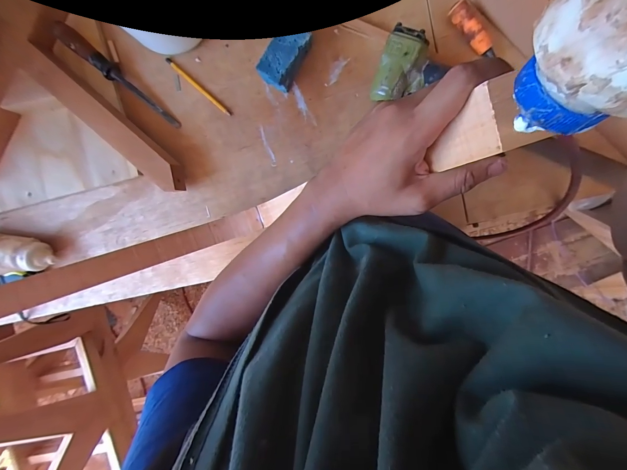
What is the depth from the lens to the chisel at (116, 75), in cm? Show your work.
Opposite edges: (53, 24), (180, 126)
Real size across the view ≈ 29.7 cm
Apparent size = √((180 - 53)² + (126 - 24)²) = 163 px
Focal length ≈ 280 px
Distance = focal length · real size / apparent size = 280 · 29.7 / 163 = 51.0 cm
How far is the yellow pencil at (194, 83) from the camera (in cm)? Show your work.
Opposite edges: (165, 58), (231, 115)
Real size across the view ≈ 16.2 cm
Apparent size = √((231 - 165)² + (115 - 58)²) = 87 px
Distance = focal length · real size / apparent size = 280 · 16.2 / 87 = 52.1 cm
